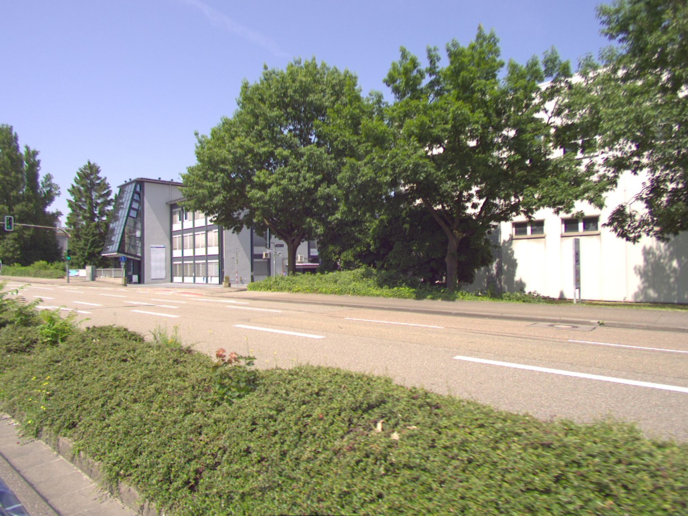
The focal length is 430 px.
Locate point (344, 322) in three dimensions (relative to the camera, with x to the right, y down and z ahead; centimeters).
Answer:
(1, 176, 1217)

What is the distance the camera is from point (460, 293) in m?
18.8

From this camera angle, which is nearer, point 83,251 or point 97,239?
point 83,251

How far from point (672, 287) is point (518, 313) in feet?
49.9

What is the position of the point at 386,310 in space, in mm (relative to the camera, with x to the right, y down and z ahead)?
(1566, 1914, 16217)

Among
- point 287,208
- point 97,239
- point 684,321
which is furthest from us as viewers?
point 97,239

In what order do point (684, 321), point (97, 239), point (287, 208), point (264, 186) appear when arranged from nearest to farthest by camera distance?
point (684, 321) < point (287, 208) < point (264, 186) < point (97, 239)

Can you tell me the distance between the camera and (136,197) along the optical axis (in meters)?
55.1

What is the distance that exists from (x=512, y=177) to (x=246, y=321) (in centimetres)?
1277

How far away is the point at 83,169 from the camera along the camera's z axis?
65401 mm

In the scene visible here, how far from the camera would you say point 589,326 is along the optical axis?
12.0 metres

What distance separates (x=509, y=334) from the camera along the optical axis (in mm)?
9956

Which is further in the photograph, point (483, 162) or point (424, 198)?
point (424, 198)

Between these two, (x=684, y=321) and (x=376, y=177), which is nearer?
(x=684, y=321)

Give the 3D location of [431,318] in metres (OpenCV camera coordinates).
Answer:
(2.70, 1.84, 13.59)

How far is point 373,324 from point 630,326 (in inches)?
259

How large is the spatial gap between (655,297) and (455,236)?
1154 centimetres

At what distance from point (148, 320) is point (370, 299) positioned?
1013 cm

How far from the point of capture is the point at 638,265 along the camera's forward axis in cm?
2449

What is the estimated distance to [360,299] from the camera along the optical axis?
19.7 metres

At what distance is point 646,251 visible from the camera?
24252mm

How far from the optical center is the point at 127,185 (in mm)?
57526

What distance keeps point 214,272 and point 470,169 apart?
38.4 m
